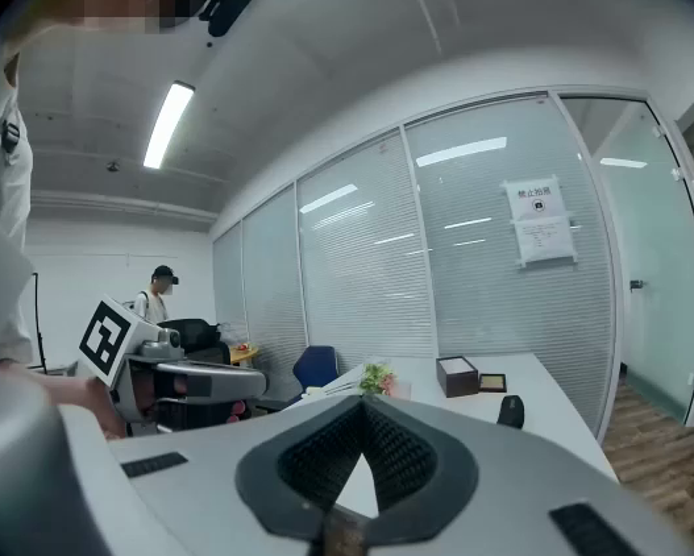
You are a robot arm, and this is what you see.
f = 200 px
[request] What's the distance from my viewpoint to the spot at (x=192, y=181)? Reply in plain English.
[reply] Somewhere near 2.67 metres.
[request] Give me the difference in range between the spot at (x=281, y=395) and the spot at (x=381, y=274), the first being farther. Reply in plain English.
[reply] It's 0.64 metres farther away.
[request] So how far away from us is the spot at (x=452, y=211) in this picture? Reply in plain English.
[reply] Depth: 1.09 metres.
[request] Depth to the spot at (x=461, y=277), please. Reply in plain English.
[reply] Around 1.05 metres.
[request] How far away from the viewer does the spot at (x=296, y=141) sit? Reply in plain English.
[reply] About 1.94 metres.
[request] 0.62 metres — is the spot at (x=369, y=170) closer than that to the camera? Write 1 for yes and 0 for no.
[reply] 0
